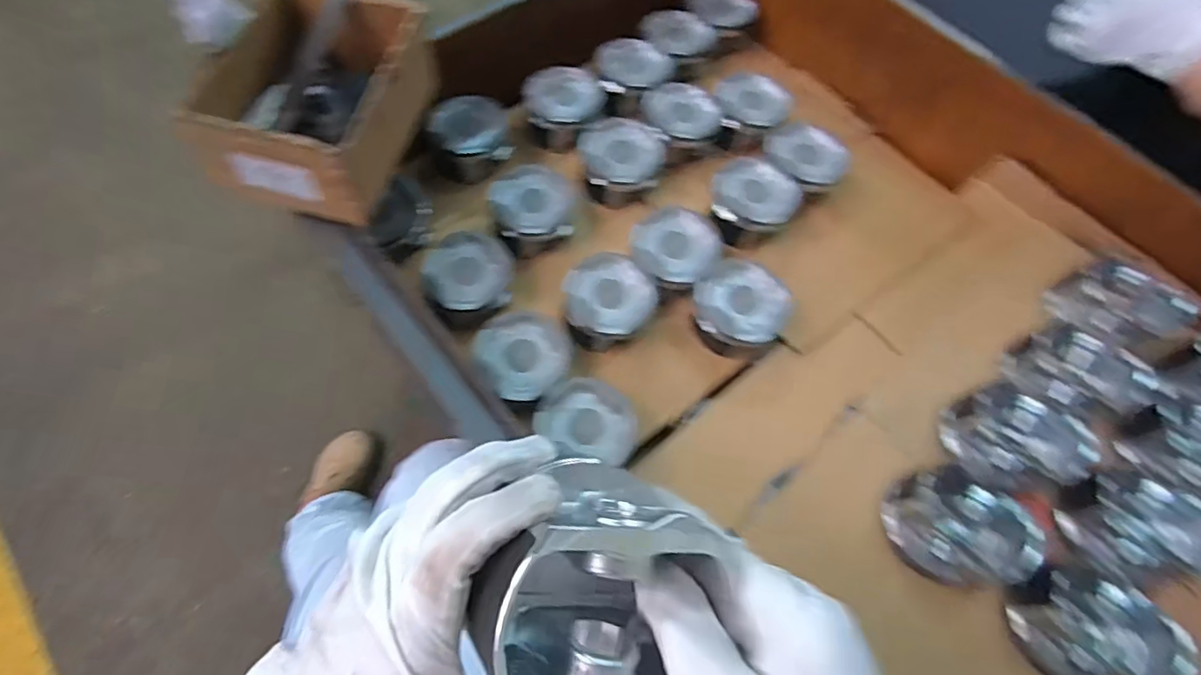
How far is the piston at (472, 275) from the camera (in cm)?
63.2
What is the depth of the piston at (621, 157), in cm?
70.9
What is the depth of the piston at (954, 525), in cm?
49.0
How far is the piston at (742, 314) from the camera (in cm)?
63.3
